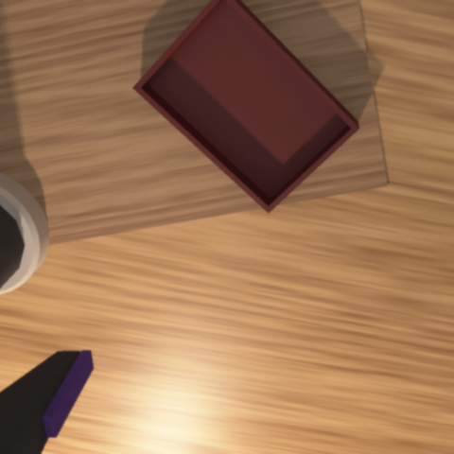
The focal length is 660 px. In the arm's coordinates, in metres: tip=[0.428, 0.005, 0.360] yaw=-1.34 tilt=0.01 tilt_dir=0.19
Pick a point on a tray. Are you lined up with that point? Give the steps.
Tray: pixel (247, 102)
Spot straight below the gripper: (325, 86)
Error right in the picture ~ -0.051 m
Error up in the picture ~ -0.010 m
Picture right, in the arm's axes = (cos(yaw), sin(yaw)) = (cos(-1.34), sin(-1.34)) = (0.229, -0.973)
Picture up, in the arm's axes = (-sin(yaw), cos(yaw)) = (0.973, 0.229)
Move = error right * picture right + error up * picture up = -0.051 * (0.229, -0.973) + (-0.010) * (0.973, 0.229) = (-0.021, 0.047) m
Goal = tip + move = (0.428, 0.005) + (-0.021, 0.047) = (0.407, 0.052) m
Length of the move = sqrt((-0.021)**2 + 0.047**2) = 0.051 m
Lined up (within 0.02 m)? 0.051 >= 0.02, so no
